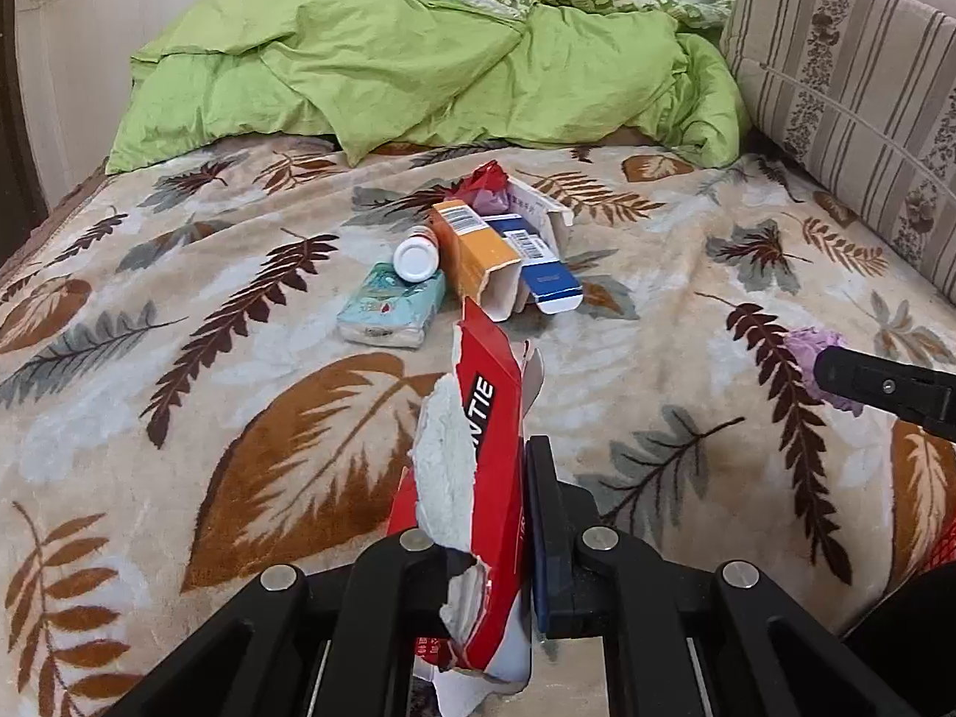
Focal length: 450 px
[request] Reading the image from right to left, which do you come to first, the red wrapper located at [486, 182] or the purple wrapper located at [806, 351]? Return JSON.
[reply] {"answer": "the purple wrapper"}
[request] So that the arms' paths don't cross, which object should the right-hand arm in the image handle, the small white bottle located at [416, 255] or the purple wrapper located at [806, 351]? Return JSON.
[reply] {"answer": "the purple wrapper"}
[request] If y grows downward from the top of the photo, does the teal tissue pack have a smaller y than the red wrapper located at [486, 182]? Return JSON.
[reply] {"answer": "no"}
